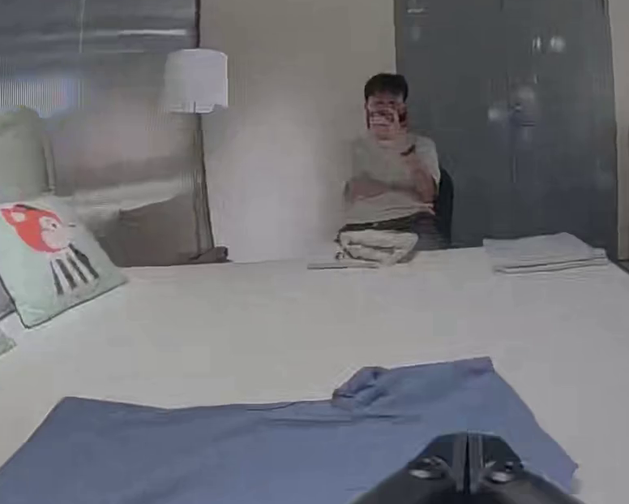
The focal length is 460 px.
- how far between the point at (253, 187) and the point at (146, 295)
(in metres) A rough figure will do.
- 2.0 meters
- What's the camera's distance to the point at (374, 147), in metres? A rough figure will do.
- Roughly 2.0 meters from the viewpoint.
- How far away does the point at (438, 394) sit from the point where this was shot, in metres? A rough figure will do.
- Around 0.5 meters.
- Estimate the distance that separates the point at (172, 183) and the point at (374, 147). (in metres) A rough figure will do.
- Estimated: 1.4 meters.
